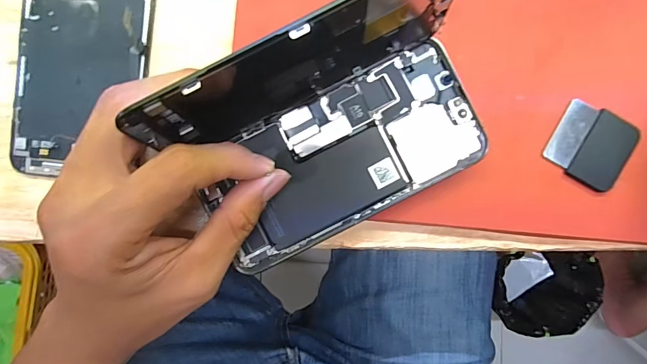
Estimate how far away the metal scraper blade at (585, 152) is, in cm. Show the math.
Endpoints: (557, 124), (626, 165)
Real span: about 4.3 cm
Apparent span = sqrt((626 - 557)^2 + (165 - 124)^2) = 80 px
Focal length: about 380 px
Distance = focal length * real span / apparent span = 380 * 4.3 / 80 = 20.4 cm
